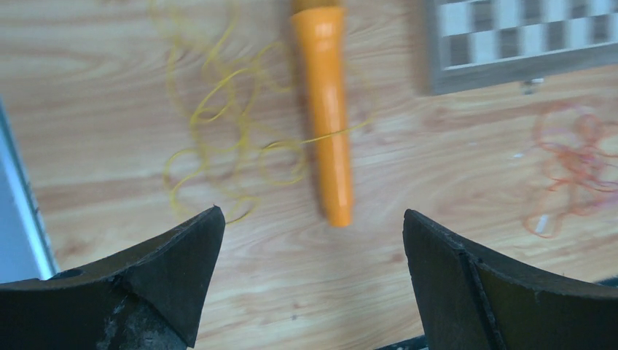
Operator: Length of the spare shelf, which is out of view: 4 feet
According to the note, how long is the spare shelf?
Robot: The spare shelf is 4 feet long.
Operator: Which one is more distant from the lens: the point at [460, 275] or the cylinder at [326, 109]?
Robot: cylinder at [326, 109]
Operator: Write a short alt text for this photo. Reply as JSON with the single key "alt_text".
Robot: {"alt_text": "A robot gripper above a wooden surface with a long orange object and tangled thin strands."}
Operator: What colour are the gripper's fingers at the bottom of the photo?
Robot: The gripper's fingers are black.
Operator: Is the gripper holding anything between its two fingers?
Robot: No, nothing.
